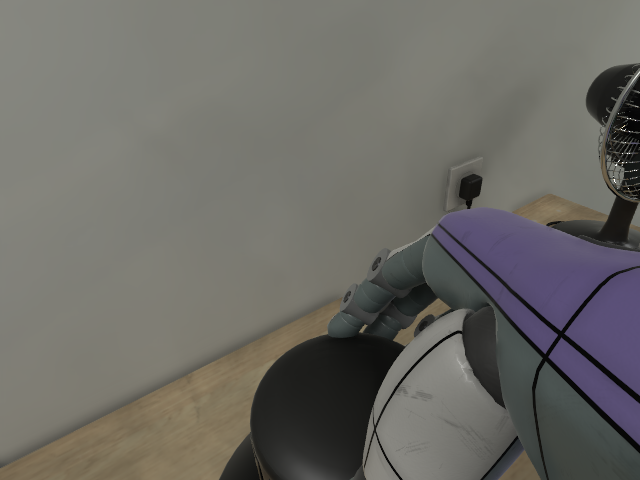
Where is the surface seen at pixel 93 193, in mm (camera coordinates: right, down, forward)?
(-224, -46, 430)

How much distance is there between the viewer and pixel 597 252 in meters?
0.076

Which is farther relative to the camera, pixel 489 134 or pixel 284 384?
pixel 489 134

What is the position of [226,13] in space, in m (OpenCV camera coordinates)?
(-0.092, -0.223, 0.428)

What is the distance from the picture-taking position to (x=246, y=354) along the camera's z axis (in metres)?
0.623

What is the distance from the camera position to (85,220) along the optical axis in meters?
0.437

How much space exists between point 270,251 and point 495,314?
1.715ft

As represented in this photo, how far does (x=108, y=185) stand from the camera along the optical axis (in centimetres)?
43.5

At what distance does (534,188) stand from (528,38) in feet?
1.142

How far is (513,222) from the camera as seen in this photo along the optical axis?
0.108 m

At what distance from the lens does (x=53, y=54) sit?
1.193 feet

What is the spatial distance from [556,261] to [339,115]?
0.513m

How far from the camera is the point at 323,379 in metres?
0.178

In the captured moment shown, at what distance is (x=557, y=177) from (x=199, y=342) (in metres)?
0.863

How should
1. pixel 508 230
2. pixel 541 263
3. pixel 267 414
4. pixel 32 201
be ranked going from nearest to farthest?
pixel 541 263 → pixel 508 230 → pixel 267 414 → pixel 32 201

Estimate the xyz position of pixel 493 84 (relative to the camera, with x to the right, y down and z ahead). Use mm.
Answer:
(286, -256, 715)

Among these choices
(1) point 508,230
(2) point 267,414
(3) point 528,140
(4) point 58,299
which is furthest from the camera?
(3) point 528,140

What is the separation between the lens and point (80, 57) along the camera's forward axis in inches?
14.77

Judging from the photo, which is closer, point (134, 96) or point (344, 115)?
point (134, 96)

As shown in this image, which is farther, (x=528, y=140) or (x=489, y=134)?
(x=528, y=140)

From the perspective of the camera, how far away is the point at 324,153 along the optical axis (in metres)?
0.575

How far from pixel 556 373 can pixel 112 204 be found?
0.459 meters

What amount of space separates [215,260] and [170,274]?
57mm
